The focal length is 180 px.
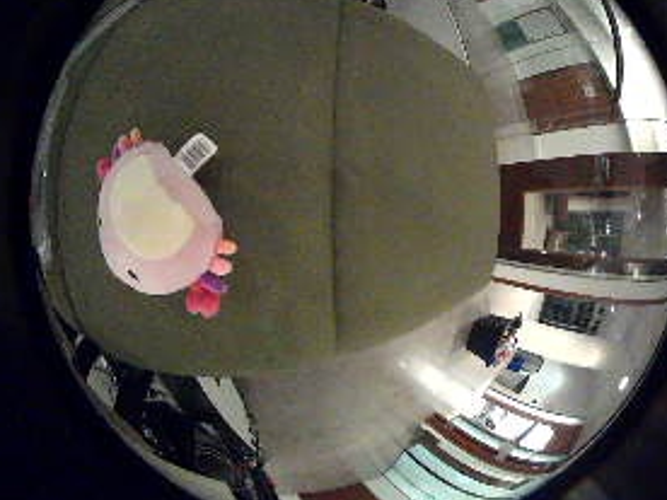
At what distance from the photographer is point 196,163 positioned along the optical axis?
0.137 m

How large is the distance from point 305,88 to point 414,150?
0.672ft

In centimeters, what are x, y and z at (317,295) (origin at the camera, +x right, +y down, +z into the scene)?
(-2.2, 6.4, 25.4)

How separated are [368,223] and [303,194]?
0.334ft

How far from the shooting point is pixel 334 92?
7.62 inches

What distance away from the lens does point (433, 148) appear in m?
0.273

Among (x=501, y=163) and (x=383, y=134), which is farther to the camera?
(x=501, y=163)

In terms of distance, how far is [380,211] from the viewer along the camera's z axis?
0.259 m

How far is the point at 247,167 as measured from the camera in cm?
18.6

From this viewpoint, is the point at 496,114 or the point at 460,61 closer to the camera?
the point at 460,61

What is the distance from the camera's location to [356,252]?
0.260m

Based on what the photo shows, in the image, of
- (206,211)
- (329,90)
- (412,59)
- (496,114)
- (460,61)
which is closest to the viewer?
(206,211)

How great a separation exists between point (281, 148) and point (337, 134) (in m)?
0.078

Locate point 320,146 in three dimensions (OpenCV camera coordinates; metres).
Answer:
(-0.020, -0.132, 0.208)

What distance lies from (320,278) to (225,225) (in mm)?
136

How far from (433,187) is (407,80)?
0.217 meters

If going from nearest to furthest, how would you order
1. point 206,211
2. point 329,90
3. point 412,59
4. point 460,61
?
point 206,211 → point 329,90 → point 412,59 → point 460,61

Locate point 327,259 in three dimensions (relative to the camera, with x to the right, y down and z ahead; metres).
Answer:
(-0.008, 0.013, 0.248)

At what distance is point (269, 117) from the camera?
0.178 metres

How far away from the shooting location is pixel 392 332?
0.328 metres

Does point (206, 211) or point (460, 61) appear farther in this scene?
point (460, 61)

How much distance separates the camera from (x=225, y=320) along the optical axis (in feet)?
0.712

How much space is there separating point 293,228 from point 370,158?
5.83 inches
